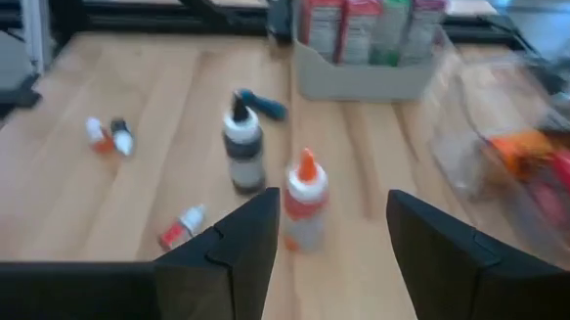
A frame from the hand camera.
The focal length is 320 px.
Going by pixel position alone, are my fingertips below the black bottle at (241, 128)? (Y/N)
Y
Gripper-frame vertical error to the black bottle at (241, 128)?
22 mm down
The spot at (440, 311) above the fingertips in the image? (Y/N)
N
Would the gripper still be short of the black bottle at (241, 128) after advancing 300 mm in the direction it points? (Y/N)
N
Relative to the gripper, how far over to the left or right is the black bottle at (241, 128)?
66 mm left
